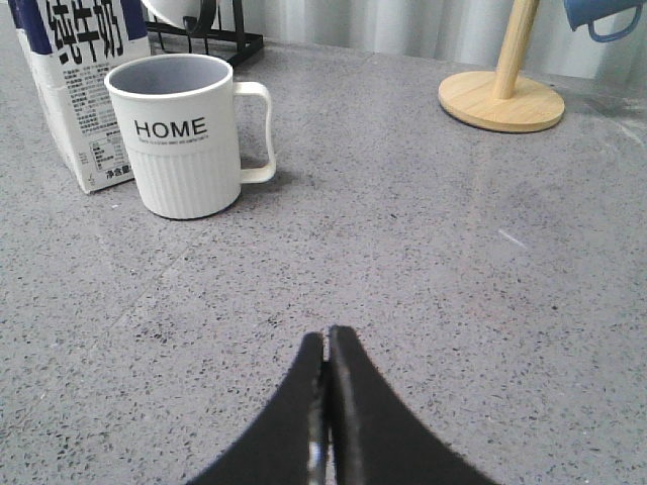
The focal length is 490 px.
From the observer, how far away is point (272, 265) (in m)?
0.322

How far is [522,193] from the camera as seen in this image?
390 millimetres

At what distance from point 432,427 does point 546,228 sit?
0.187 meters

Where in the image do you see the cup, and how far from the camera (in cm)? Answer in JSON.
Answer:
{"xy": [187, 136], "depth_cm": 31.6}

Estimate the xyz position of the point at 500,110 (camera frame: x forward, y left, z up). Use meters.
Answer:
(0.481, -0.167, 0.117)

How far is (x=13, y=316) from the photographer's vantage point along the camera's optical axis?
0.286 m

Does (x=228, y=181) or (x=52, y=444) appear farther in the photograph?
(x=228, y=181)

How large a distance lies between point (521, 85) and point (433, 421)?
0.411 meters

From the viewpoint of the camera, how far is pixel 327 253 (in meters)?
0.332

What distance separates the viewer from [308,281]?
0.310 meters

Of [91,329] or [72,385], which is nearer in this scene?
[72,385]

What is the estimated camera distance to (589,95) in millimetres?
543

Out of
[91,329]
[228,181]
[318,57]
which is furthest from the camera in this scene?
[318,57]

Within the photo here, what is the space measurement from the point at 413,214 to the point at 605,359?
6.12 inches

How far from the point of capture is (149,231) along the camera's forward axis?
35.1 centimetres

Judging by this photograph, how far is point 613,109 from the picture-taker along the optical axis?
51.4 centimetres

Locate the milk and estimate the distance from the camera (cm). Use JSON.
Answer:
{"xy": [82, 91], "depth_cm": 34.1}

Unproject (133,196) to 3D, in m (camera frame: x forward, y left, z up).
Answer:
(0.385, 0.150, 0.028)

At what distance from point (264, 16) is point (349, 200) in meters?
0.434
